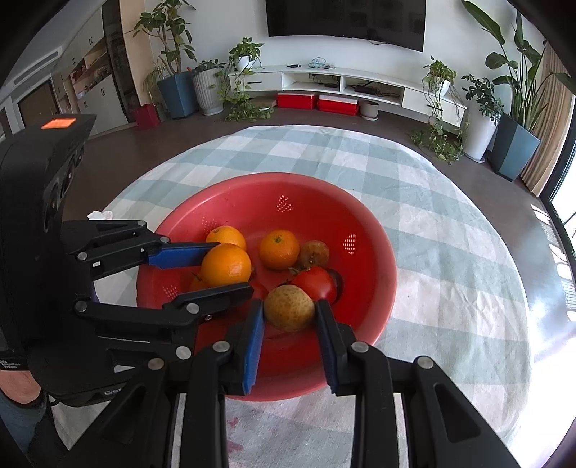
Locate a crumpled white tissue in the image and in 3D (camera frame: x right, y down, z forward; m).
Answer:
[100, 215], at (-0.296, -0.055, 0.251)

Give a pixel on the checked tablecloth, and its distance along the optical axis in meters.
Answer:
[450, 252], 0.212 meters

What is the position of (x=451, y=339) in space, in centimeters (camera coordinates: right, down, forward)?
(15.4, 8.5, 15.4)

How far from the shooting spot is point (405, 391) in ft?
0.20

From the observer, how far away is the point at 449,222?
0.24m

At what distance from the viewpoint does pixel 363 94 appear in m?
1.40

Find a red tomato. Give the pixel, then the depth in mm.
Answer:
(313, 284), 149 mm

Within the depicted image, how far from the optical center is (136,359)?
71mm

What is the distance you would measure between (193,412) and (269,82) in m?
2.07

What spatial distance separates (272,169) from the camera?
31.6 cm

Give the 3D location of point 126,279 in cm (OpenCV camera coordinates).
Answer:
(-19.2, 3.4, 20.8)

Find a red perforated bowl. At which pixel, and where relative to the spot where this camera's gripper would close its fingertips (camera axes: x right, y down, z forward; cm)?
[363, 223], offset (6.0, -5.8, 4.3)

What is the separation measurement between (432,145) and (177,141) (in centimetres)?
208.0

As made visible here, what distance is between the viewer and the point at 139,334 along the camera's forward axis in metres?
0.08

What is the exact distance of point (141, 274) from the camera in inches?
5.59

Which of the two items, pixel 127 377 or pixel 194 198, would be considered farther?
pixel 194 198

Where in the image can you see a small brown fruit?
(314, 254)

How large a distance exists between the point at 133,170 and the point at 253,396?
6.377 feet

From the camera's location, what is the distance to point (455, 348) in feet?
0.48

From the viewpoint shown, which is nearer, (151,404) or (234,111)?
(151,404)

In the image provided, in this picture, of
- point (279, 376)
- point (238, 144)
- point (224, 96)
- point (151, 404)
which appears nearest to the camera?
point (151, 404)

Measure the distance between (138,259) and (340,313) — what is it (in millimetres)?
153
